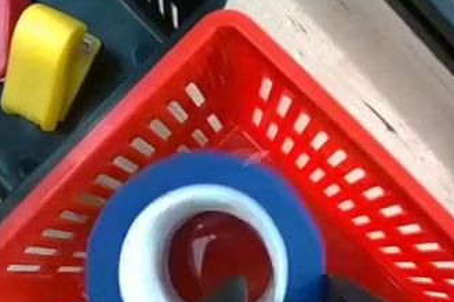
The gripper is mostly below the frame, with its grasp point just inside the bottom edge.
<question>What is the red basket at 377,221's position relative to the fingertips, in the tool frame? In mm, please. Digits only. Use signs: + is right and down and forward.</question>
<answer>31, -5, 33</answer>
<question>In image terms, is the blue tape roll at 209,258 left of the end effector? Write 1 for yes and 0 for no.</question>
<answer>1</answer>
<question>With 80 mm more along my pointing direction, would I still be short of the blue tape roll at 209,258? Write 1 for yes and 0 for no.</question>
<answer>0</answer>
